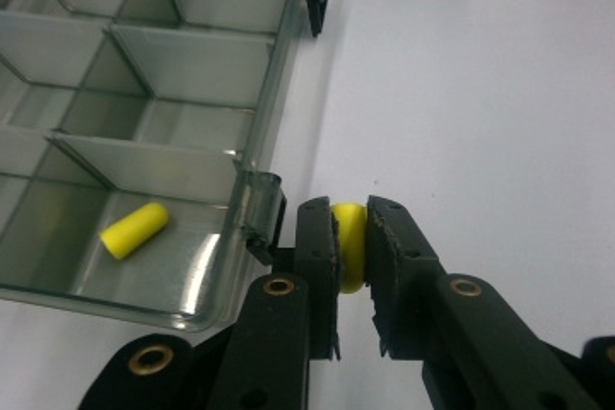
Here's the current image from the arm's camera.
Input: will need to grip the yellow foam earplug at pixel [134, 229], how wide is it
Reply in plain English.
Output: roughly 1.2 centimeters
